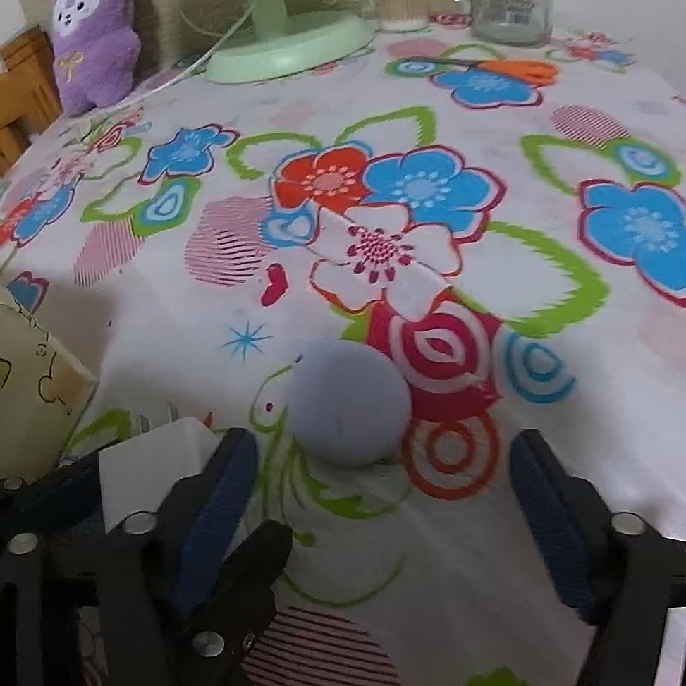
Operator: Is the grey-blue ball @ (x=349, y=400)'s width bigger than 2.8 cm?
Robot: yes
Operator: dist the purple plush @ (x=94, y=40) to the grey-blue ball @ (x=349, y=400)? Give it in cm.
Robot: 50.2
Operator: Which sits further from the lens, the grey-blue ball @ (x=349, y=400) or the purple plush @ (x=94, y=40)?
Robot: purple plush
